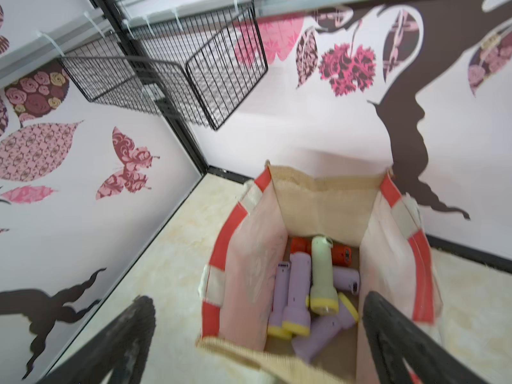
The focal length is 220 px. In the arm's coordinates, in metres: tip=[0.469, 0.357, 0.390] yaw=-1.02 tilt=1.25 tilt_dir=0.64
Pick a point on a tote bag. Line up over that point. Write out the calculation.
Tote bag: pixel (321, 206)
Going straight down, the gripper lands at: (299, 358)
Gap right in the picture ≈ 0.053 m
Gap up in the picture ≈ 0.194 m
Picture right, in the arm's axes = (cos(yaw), sin(yaw)) = (cos(-1.02), sin(-1.02)) = (0.523, -0.852)
Picture up, in the arm's axes = (-sin(yaw), cos(yaw)) = (0.852, 0.523)
Move = gap right · picture right + gap up · picture up = 0.053 · (0.523, -0.852) + 0.194 · (0.852, 0.523) = (0.193, 0.056) m
Target = tip + move = (0.469, 0.357) + (0.193, 0.056) = (0.662, 0.413) m
Distance to move = √(0.193² + 0.056²) = 0.201 m
Lined up already (within 0.02 m)? 0.201 ≥ 0.02, so no
